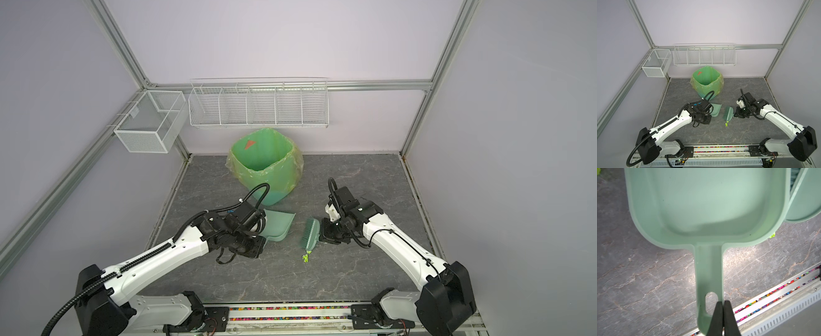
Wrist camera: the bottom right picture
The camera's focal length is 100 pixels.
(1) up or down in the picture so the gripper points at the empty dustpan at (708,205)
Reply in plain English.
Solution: The answer is up.
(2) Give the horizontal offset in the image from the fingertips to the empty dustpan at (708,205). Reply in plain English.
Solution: From here, 1.4 cm to the left.
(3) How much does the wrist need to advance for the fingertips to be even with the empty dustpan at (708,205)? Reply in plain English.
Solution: Something like 6.9 cm.
